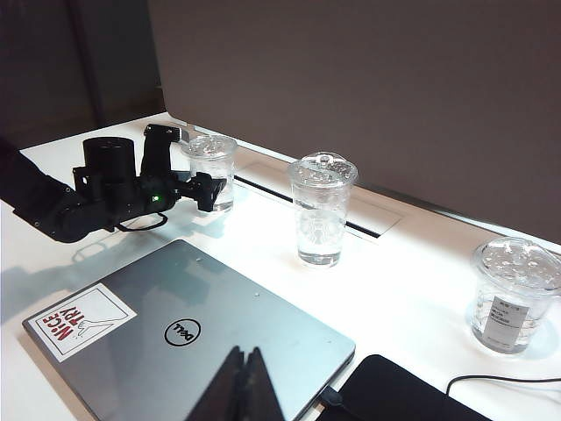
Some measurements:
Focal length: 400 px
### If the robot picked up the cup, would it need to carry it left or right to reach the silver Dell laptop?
left

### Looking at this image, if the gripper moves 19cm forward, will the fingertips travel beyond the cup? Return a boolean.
false

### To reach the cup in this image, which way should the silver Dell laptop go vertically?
up

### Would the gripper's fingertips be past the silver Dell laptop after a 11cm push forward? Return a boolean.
false

